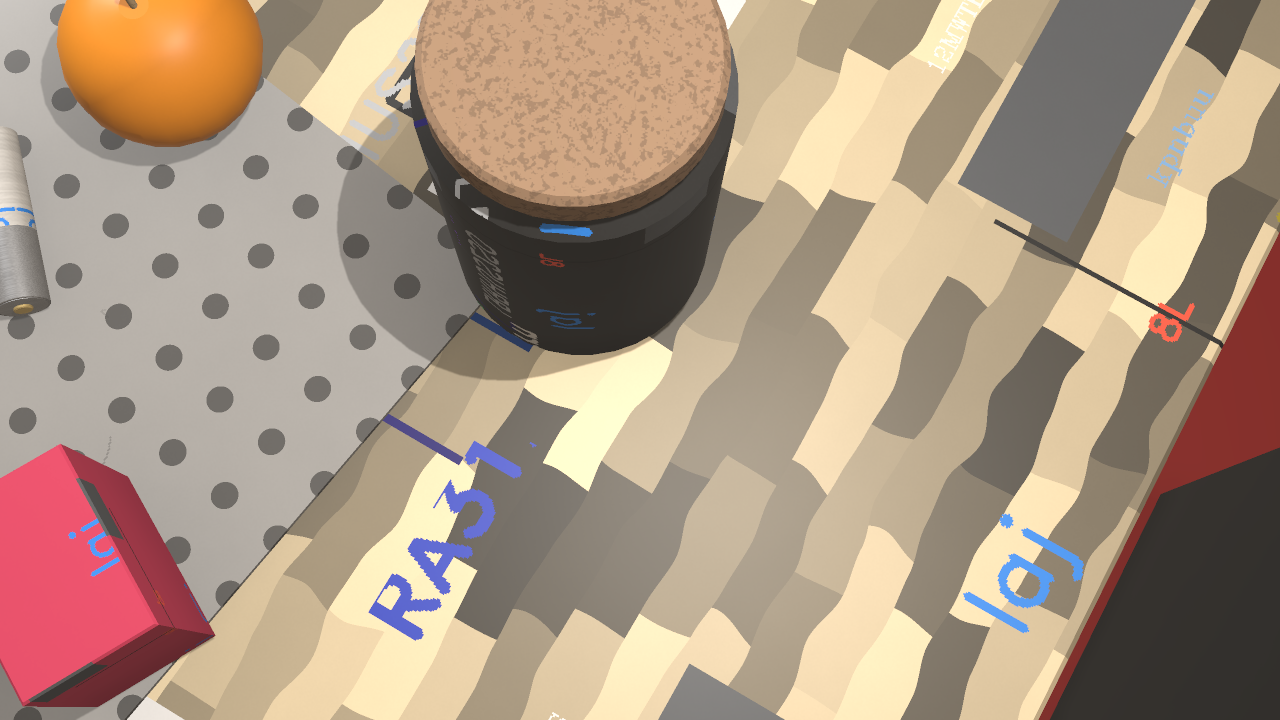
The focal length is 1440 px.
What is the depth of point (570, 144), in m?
0.36
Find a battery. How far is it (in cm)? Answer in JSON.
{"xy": [18, 237], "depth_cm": 49.2}
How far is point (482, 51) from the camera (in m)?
0.37
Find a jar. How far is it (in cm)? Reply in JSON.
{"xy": [577, 157], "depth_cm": 36.3}
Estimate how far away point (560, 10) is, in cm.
37.2
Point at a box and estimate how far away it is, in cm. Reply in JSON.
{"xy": [86, 585], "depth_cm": 41.9}
